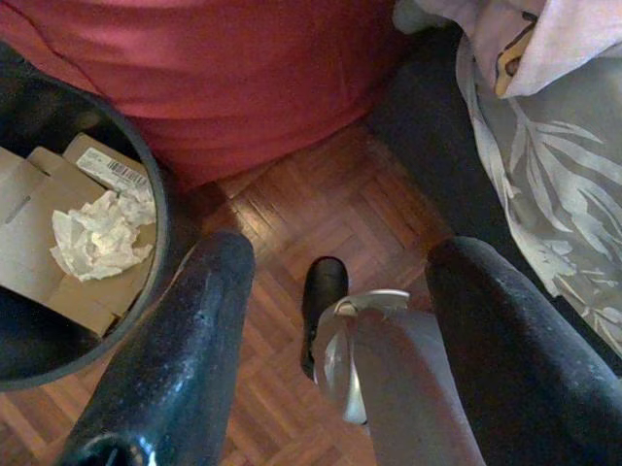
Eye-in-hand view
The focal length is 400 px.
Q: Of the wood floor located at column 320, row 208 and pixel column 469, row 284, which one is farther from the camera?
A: wood floor located at column 320, row 208
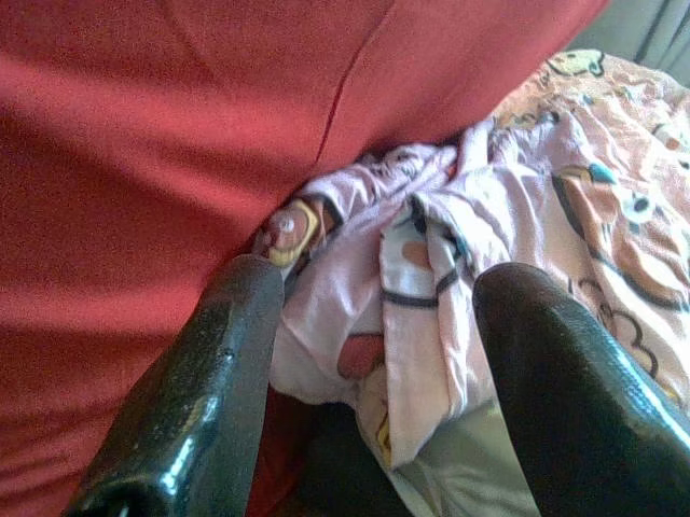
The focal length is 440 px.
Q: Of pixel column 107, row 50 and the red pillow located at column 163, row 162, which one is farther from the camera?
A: red pillow located at column 163, row 162
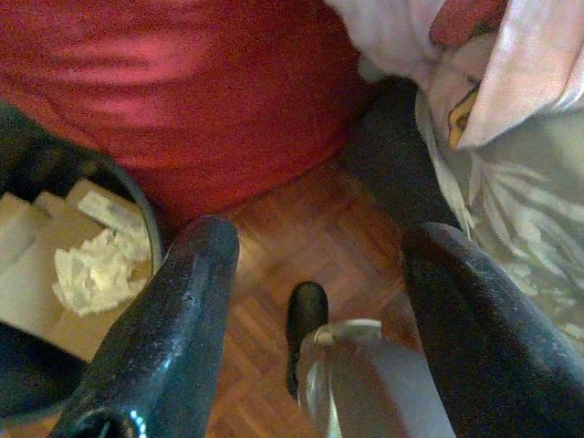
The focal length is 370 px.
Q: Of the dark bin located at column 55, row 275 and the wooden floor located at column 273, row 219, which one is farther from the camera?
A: wooden floor
